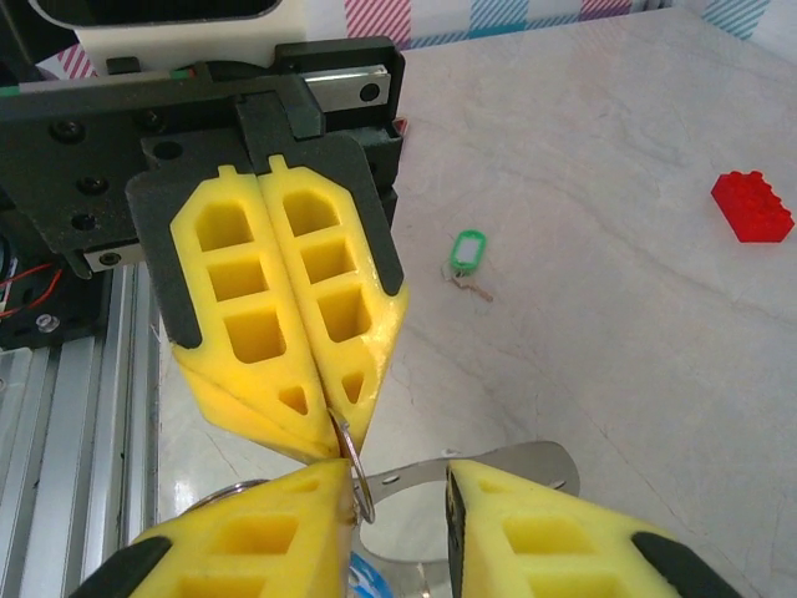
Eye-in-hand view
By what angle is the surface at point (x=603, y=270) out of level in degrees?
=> 0 deg
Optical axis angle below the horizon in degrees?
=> 50 deg
